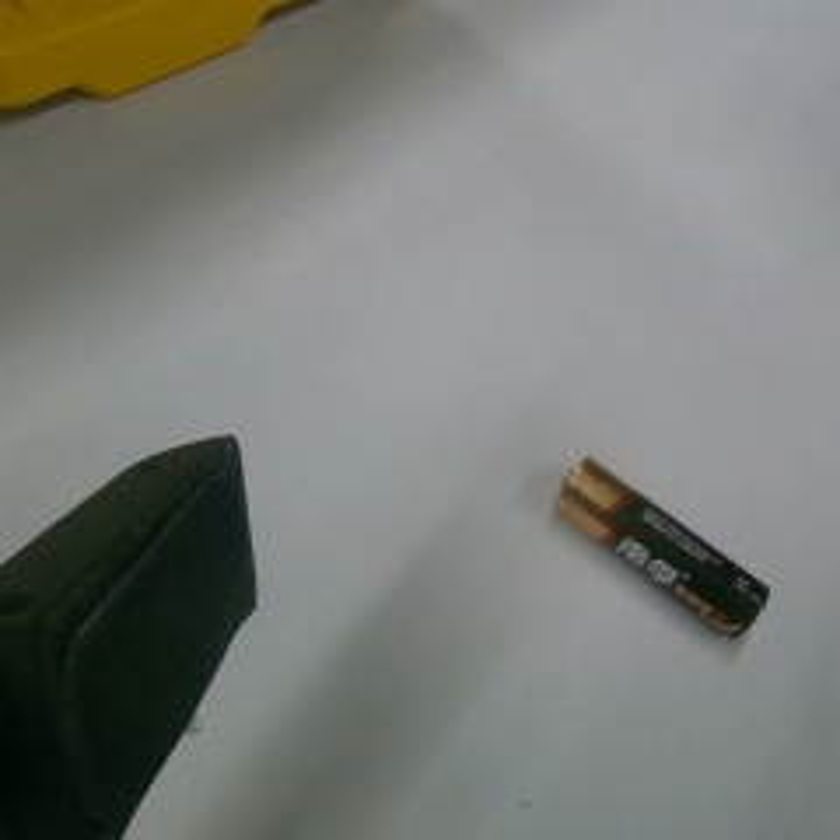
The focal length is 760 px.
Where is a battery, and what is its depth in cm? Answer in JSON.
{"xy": [617, 516], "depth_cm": 16.6}
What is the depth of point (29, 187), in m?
0.19
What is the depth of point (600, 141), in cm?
25.5
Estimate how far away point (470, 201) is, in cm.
22.5
